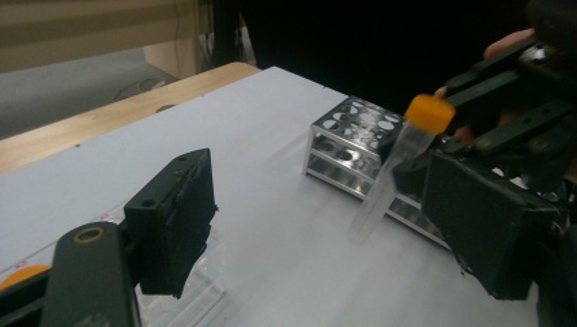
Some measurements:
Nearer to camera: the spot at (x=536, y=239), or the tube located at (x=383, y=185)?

the spot at (x=536, y=239)

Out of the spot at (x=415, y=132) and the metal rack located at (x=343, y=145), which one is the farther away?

the metal rack located at (x=343, y=145)

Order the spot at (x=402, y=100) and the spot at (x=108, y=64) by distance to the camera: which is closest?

the spot at (x=402, y=100)

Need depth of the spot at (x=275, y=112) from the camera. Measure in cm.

~47.9 cm

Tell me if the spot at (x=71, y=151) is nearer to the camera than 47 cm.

yes

